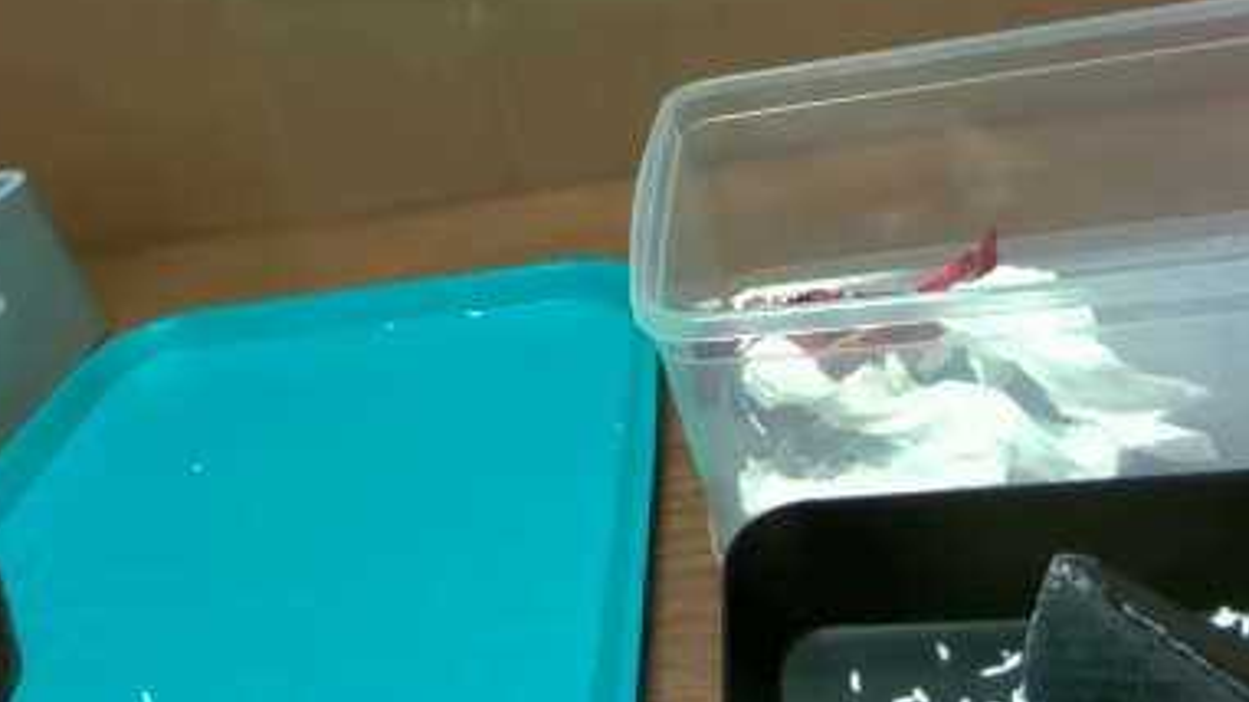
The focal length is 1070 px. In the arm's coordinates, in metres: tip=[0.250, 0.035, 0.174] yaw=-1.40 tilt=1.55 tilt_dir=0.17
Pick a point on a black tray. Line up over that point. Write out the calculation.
Black tray: pixel (876, 575)
Going straight down, the gripper lands: below the picture
Error right in the picture: about 0.065 m
Error up in the picture: about 0.158 m
Picture right, in the arm's axes = (cos(yaw), sin(yaw)) = (cos(-1.40), sin(-1.40)) = (0.170, -0.985)
Picture up, in the arm's axes = (-sin(yaw), cos(yaw)) = (0.985, 0.170)
Move = error right * picture right + error up * picture up = 0.065 * (0.170, -0.985) + 0.158 * (0.985, 0.170) = (0.167, -0.037) m
Goal = tip + move = (0.250, 0.035) + (0.167, -0.037) = (0.417, -0.002) m
Length of the move = sqrt(0.167^2 + (-0.037)^2) = 0.171 m
Lined up before moving (within 0.02 m)? 0.171 >= 0.02, so no
